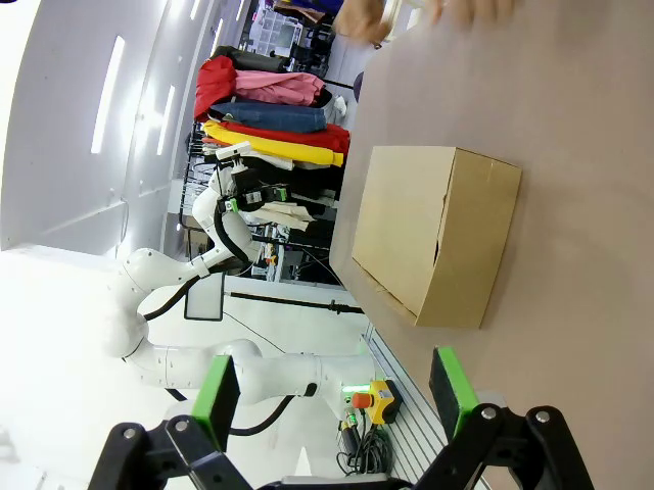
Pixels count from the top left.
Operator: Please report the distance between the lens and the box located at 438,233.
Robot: Roughly 0.34 meters from the viewpoint.
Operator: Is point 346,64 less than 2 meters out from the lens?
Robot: No.
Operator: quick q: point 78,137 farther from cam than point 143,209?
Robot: No.
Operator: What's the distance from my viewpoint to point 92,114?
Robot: Roughly 2.48 meters.
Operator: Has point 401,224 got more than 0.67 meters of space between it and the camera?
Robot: No.
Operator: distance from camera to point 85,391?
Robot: About 1.50 meters.
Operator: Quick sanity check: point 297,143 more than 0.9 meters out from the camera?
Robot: Yes.
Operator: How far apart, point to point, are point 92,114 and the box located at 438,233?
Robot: They're about 3.18 meters apart.
